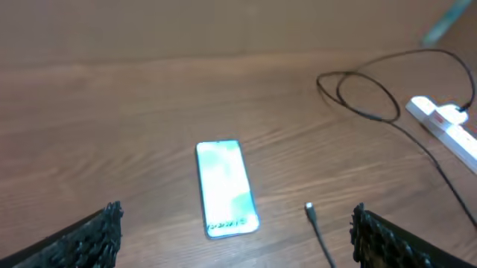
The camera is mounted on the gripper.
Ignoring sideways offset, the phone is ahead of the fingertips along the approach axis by 23 cm.
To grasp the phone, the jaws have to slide left.
